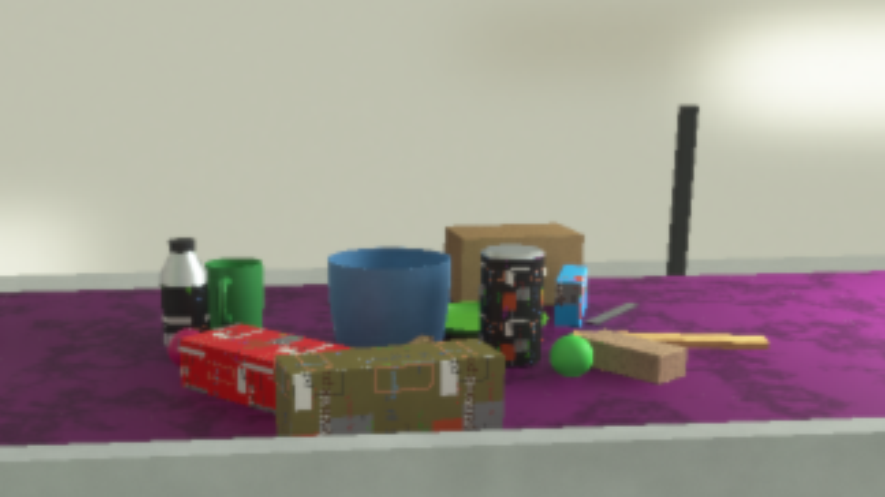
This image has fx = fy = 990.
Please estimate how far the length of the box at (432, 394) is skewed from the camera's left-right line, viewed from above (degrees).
Around 21°.
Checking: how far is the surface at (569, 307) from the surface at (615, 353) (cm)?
Around 19.7 centimeters.
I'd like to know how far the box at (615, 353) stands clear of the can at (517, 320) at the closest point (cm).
Around 3.7 centimeters.
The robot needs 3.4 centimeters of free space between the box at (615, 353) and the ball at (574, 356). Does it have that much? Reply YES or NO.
NO.
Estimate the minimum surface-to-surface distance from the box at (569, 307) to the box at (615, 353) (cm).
Around 12.6 centimeters.
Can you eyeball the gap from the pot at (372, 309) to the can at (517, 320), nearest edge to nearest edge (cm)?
Around 3.7 centimeters.
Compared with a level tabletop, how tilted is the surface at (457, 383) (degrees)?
Around 90°.
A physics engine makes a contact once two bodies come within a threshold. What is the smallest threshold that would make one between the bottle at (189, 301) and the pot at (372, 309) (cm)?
Around 14.3 centimeters.
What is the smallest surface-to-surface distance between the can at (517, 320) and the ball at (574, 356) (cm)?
Around 2.4 centimeters.
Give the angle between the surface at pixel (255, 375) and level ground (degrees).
Around 90°.
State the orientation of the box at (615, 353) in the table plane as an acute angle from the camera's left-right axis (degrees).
Around 46°.
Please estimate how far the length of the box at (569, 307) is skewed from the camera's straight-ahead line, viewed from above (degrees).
Around 11°.
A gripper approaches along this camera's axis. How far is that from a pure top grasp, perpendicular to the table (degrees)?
Around 81°.
